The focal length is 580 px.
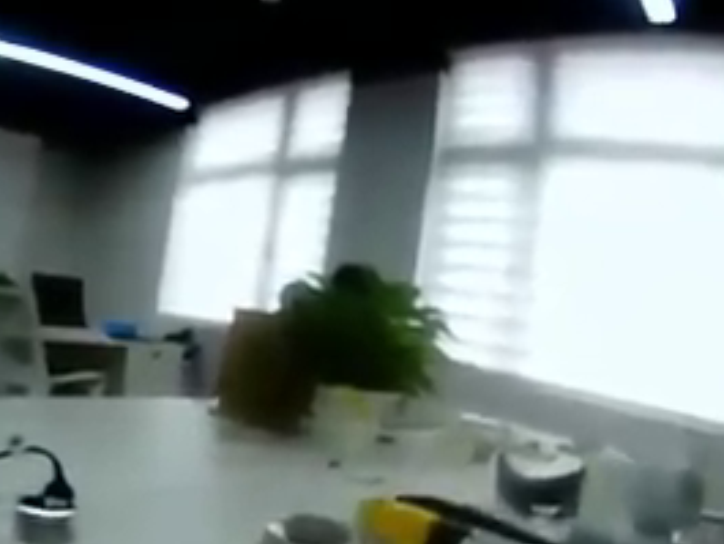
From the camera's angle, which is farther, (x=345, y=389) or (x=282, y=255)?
(x=282, y=255)

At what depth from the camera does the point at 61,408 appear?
1.02 meters

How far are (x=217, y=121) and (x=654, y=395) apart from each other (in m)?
3.62

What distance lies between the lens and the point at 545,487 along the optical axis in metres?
0.85

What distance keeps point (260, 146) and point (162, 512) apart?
144.48 inches

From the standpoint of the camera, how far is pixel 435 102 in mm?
3133

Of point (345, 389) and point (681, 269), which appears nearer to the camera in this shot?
point (345, 389)

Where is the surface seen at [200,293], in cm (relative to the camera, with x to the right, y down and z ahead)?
(-117.8, 14.3, 408.6)

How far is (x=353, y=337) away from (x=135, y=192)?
4345 millimetres

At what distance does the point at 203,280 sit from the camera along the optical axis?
13.437ft

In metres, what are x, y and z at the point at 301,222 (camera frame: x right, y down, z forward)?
(-0.377, -0.319, 3.652)

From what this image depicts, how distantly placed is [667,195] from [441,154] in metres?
1.23

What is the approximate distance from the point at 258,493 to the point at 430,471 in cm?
44.5

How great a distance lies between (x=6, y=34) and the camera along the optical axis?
315.7 centimetres

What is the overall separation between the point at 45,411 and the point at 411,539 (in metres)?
0.94

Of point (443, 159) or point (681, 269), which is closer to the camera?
point (681, 269)

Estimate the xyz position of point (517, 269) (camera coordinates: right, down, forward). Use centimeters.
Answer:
(74.8, -3.6, 268.9)

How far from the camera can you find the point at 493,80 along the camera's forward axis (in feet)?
9.66

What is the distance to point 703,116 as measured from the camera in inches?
88.78

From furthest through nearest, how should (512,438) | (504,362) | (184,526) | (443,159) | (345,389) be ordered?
(443,159) > (504,362) > (512,438) > (345,389) > (184,526)

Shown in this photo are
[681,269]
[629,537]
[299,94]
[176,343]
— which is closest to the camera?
[629,537]

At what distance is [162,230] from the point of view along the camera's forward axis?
177.52 inches

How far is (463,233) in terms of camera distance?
290.6cm
